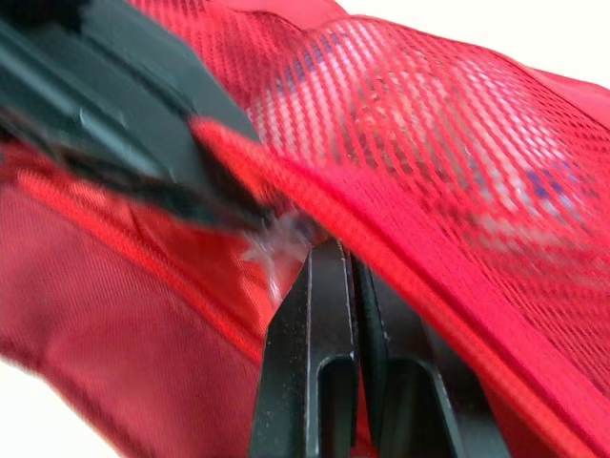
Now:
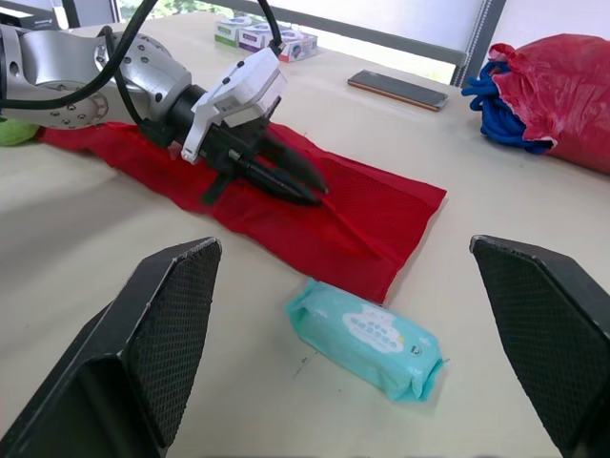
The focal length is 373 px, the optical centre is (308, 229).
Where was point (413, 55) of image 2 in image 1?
out of view
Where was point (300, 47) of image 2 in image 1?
out of view
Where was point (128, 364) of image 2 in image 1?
on the gripper
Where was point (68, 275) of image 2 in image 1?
out of view
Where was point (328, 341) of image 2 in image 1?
out of view
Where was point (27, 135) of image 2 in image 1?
out of view
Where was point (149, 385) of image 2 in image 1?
on the gripper
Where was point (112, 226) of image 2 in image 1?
out of view
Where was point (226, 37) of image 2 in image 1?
out of view
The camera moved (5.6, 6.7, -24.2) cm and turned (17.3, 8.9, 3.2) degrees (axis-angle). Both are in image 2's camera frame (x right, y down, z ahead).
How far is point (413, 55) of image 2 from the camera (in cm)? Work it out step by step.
Match in image 1: out of view, so can't triangulate
Depth: about 80.3 cm
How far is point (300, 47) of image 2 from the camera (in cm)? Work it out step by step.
Match in image 1: out of view, so can't triangulate
Depth: about 64.8 cm
